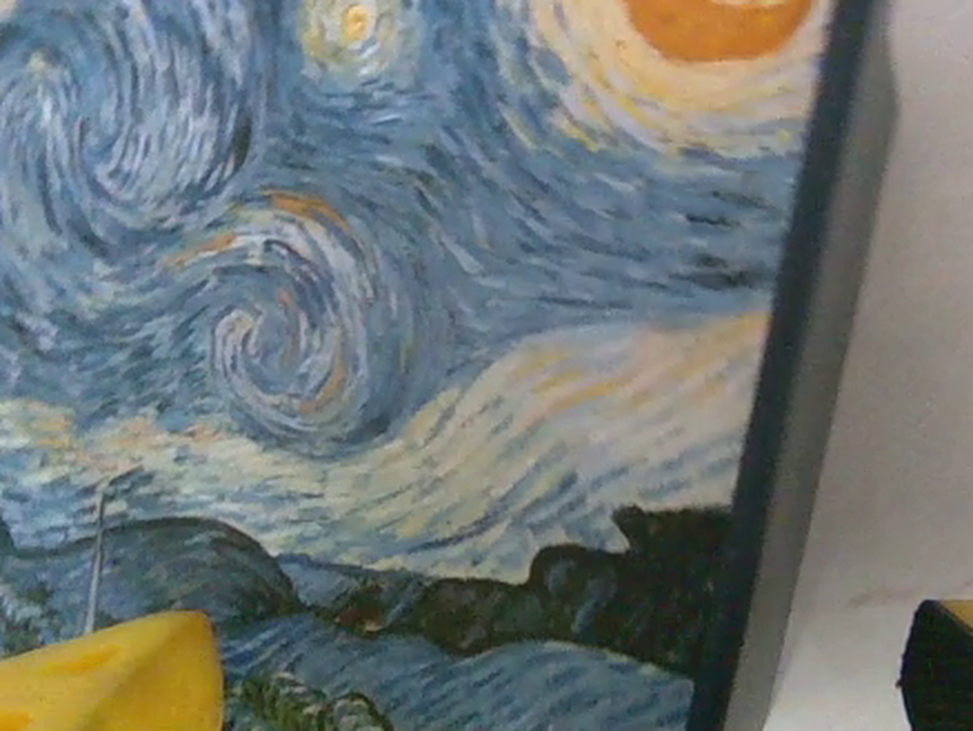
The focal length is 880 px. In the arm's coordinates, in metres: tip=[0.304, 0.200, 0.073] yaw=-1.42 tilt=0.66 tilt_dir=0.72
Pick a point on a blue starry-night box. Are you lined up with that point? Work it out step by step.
Blue starry-night box: at (367, 178)
Going straight down, the gripper lands at: (565, 656)
Gap right in the image ≈ -0.017 m
Gap up in the image ≈ 0.050 m
Image right, in the arm's axes = (cos(yaw), sin(yaw)) = (cos(-1.42), sin(-1.42)) = (0.150, -0.989)
Image up, in the arm's axes = (-sin(yaw), cos(yaw)) = (0.989, 0.150)
Move = gap right × image right + gap up × image up = -0.017 × (0.150, -0.989) + 0.050 × (0.989, 0.150) = (0.047, 0.024) m
Target = tip + move = (0.304, 0.200) + (0.047, 0.024) = (0.351, 0.224) m
Length of the move = √(0.047² + 0.024²) = 0.053 m
Lined up (within 0.02 m)? 0.053 ≥ 0.02, so no
